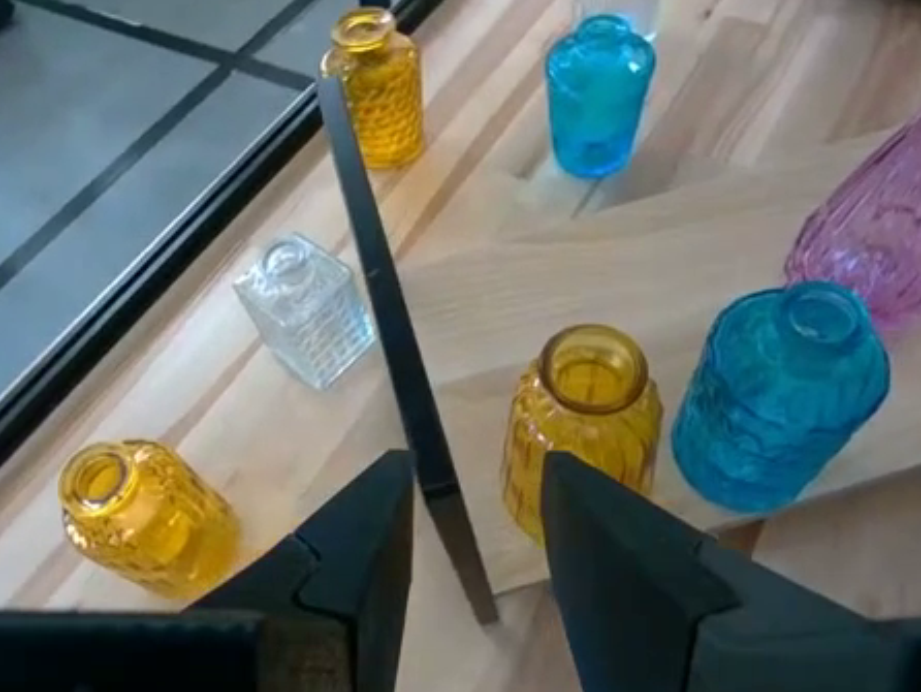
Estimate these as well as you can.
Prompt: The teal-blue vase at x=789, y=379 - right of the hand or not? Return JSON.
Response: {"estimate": true}

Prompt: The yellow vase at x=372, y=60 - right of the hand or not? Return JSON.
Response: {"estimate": false}

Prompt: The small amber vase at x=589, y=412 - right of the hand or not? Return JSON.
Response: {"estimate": true}

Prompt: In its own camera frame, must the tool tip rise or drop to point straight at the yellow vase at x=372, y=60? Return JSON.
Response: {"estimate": "up"}

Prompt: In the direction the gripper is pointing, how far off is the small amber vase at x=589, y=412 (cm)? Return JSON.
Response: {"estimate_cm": 10.2}

